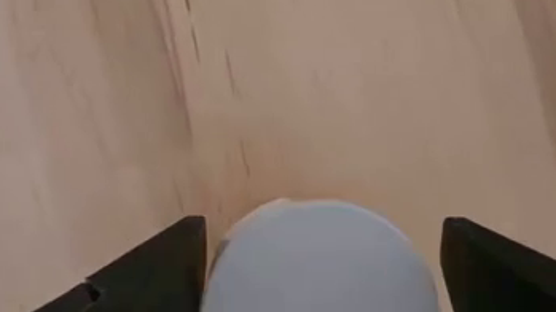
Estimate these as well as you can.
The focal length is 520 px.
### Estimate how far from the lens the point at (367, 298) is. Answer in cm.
approx. 9.8 cm

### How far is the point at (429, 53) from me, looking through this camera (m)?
approx. 0.165 m

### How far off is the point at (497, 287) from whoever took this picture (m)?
approx. 0.084 m

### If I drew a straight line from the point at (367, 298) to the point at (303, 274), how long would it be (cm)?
approx. 1.3 cm

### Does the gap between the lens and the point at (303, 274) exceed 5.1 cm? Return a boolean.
true

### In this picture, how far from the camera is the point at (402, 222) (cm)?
approx. 16.4 cm

